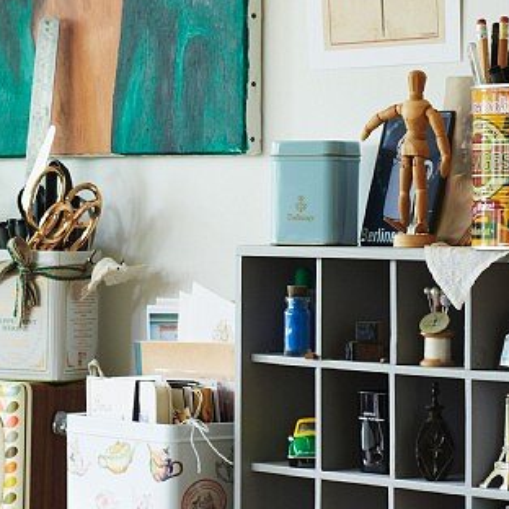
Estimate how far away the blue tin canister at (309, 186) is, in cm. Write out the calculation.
Opposite edges: (315, 140), (315, 245)
Physical span ≈ 9.5 cm
Apparent span = 245 - 140 = 105 px
Focal length ≈ 2080 px
Depth = focal length * physical span / apparent span = 2080 * 9.5 / 105 = 188.2 cm
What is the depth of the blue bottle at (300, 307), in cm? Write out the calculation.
Opposite edges: (299, 268), (298, 357)
Physical span ≈ 7.9 cm
Apparent span = sqrt((299 - 298)^2 + (357 - 268)^2) = 89 px
Depth = focal length * physical span / apparent span = 2080 * 7.9 / 89 = 184.6 cm
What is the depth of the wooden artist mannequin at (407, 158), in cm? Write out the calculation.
Opposite edges: (413, 70), (407, 246)
Physical span ≈ 15.6 cm
Apparent span = sqrt((413 - 407)^2 + (246 - 70)^2) = 176 px
Depth = focal length * physical span / apparent span = 2080 * 15.6 / 176 = 184.4 cm
